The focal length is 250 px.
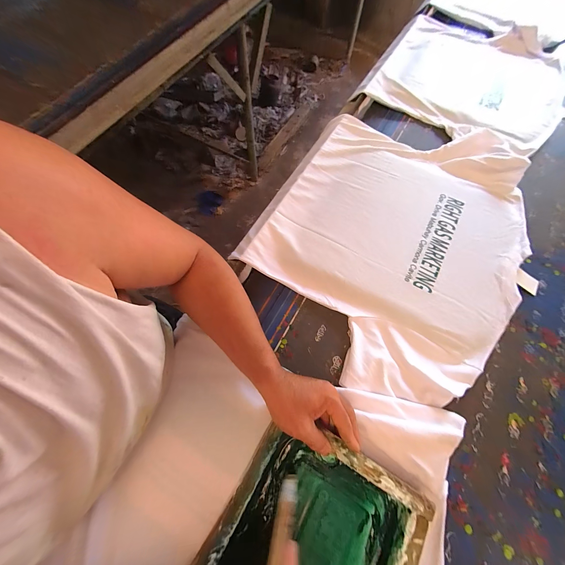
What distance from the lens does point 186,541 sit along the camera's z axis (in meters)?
0.342

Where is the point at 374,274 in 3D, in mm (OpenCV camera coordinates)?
(188, -17, 510)

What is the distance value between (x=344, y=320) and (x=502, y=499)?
0.354 m

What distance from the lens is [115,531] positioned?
13.56 inches

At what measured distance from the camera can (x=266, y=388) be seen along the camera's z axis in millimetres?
350

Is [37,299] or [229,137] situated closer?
[37,299]

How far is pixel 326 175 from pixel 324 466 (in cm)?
58.3

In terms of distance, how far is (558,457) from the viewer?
1.332ft

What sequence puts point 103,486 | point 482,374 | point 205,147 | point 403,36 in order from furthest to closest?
point 205,147, point 403,36, point 482,374, point 103,486

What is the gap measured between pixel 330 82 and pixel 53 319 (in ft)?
9.348

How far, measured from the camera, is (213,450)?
388 mm

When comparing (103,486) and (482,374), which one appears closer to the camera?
(103,486)

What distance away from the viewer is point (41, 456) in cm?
21.8

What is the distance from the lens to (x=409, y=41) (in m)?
0.816

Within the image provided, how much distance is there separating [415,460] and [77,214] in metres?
0.512

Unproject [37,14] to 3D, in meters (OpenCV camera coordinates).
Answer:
(-0.878, -0.962, 0.896)

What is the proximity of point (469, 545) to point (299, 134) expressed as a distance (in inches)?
88.95

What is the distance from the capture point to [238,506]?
0.327 meters

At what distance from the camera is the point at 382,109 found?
2.391 ft

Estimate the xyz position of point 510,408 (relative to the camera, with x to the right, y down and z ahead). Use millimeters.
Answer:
(394, 218, 431)

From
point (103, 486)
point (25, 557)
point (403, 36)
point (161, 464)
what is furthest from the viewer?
point (403, 36)

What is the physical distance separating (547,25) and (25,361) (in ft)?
5.704

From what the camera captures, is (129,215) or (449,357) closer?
(129,215)
